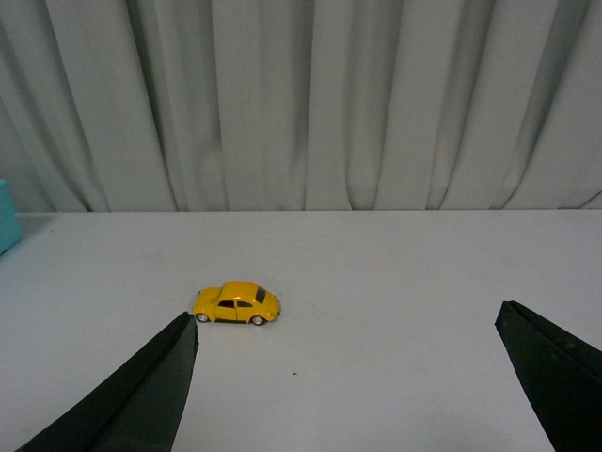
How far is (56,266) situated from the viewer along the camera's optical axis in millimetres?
566

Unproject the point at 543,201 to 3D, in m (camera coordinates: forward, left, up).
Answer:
(0.622, -0.405, 0.049)

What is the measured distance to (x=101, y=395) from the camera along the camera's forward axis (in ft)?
0.230

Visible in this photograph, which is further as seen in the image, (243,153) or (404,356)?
(243,153)

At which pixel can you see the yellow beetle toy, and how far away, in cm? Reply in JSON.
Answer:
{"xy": [236, 303], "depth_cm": 41.4}

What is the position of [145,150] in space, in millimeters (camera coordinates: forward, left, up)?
(576, 241, 124)

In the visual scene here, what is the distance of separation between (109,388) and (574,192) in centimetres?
74.5

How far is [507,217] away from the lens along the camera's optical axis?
2.265 feet

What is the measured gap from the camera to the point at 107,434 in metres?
0.063

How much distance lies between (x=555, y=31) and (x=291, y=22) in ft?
1.162

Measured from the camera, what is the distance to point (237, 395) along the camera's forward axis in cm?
36.6

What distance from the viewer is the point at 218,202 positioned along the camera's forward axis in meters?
0.619

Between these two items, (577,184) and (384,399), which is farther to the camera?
(577,184)

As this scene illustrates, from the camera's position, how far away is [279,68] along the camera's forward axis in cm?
51.5

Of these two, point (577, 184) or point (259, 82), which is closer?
point (259, 82)

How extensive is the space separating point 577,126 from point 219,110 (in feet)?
1.740

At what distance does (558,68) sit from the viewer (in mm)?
537

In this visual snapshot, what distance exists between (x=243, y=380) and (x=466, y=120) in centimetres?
48.8
